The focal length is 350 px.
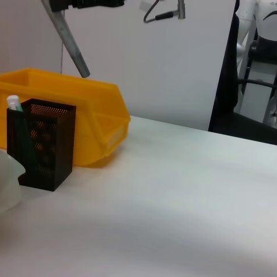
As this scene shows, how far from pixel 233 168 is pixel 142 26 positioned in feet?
1.347

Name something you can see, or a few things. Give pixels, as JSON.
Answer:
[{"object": "grey metallic rod", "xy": [68, 40]}]

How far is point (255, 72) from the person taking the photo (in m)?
2.422

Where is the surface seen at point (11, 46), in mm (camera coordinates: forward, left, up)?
(699, 248, 181)

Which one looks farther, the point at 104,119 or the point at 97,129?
the point at 104,119

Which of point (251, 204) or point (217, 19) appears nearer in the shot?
point (251, 204)

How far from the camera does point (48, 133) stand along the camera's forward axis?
466mm

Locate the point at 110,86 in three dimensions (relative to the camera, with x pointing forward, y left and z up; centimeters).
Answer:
(63.6, 5.1, 9.5)

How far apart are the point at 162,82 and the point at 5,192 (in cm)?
55.9

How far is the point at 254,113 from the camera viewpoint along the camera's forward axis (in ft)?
8.090

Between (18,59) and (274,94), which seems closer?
(18,59)

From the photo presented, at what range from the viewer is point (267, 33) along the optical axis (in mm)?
2219

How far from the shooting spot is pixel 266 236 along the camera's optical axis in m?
0.455

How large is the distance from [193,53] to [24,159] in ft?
1.683

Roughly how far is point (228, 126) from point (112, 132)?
4.546 feet

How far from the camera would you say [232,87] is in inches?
77.19

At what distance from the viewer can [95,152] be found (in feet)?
1.810

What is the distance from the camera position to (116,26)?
853 mm
